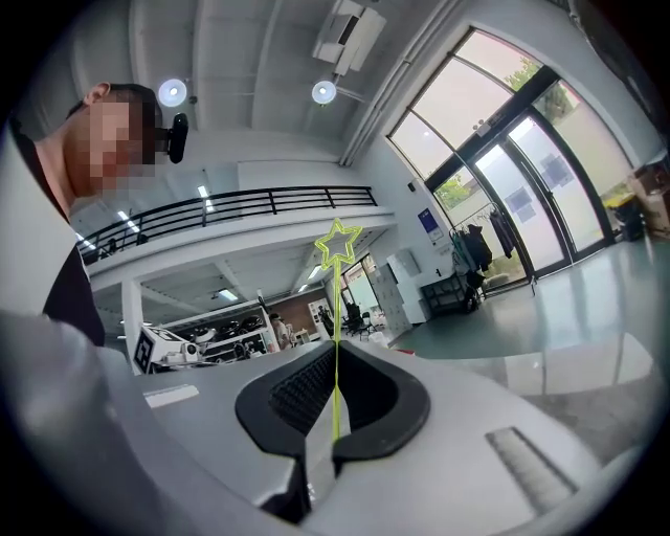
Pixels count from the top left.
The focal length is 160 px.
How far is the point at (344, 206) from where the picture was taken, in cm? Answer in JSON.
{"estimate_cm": 359.9}
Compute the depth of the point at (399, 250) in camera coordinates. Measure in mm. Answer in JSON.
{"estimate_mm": 3436}
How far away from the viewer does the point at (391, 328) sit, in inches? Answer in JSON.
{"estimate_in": 155.4}
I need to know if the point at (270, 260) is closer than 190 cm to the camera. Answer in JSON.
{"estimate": false}
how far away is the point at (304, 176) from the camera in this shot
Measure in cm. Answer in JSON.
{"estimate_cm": 357.9}
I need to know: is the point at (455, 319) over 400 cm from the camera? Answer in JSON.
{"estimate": false}
